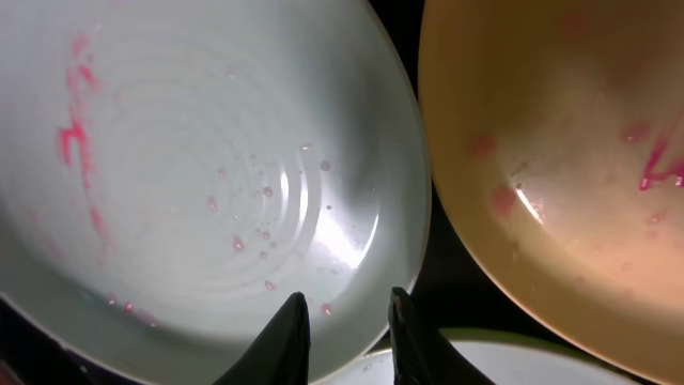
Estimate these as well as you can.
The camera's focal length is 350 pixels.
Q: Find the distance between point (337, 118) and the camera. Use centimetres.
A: 10.7 cm.
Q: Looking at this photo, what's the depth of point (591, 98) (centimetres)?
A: 9.3 cm.
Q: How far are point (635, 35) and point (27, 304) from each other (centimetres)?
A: 23.7 cm.
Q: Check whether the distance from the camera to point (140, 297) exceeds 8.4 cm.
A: Yes.
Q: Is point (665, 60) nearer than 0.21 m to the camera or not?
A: Yes.
